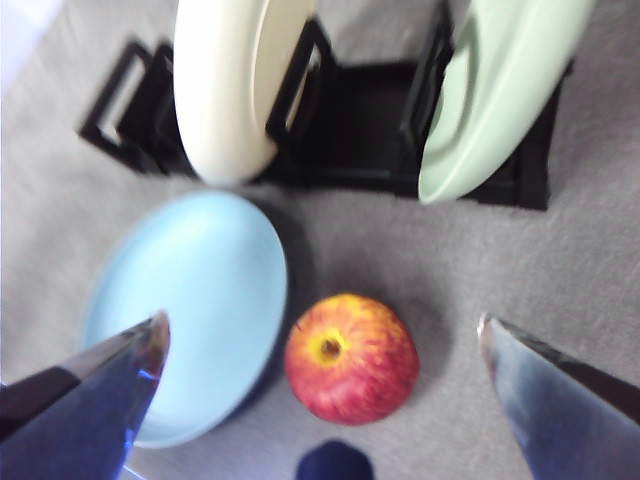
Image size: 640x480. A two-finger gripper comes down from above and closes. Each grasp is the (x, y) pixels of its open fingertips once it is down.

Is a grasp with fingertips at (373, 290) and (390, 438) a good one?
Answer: Yes

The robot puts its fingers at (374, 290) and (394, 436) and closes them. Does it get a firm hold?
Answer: Yes

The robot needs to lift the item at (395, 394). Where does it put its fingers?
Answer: [[326, 439], [384, 289]]

